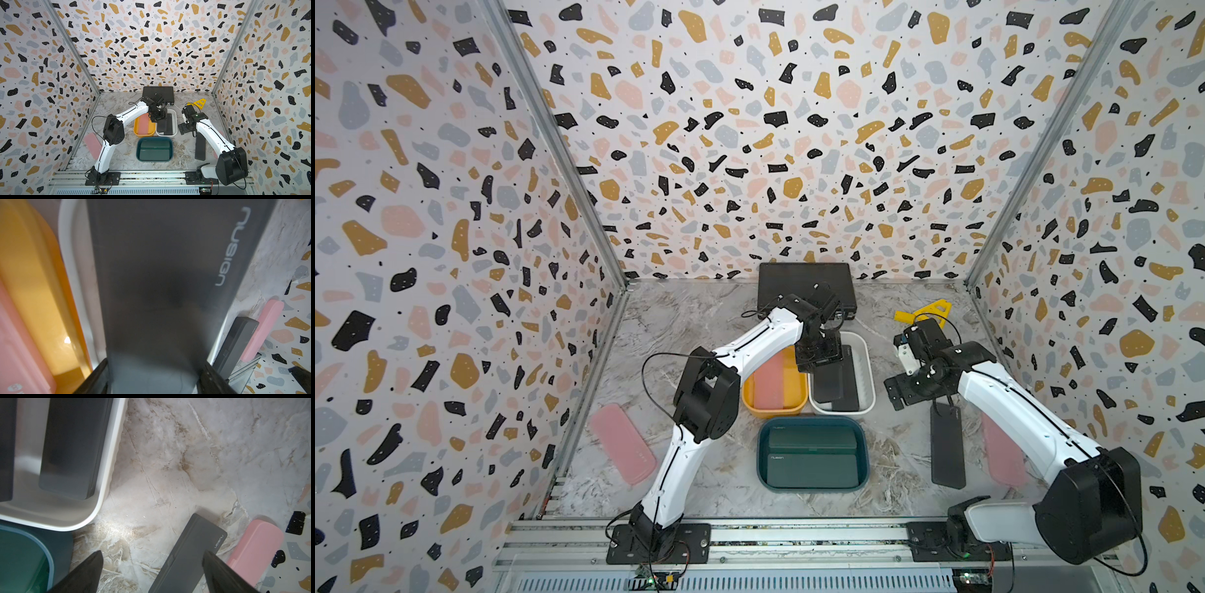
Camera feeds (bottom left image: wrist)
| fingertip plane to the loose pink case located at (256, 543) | 10 centimeters. |
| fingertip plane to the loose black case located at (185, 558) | 7 centimeters. |
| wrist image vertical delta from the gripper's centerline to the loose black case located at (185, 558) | 10 centimeters down. |
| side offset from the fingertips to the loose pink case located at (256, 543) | 21 centimeters right. |
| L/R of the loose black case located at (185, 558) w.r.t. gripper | Right. |
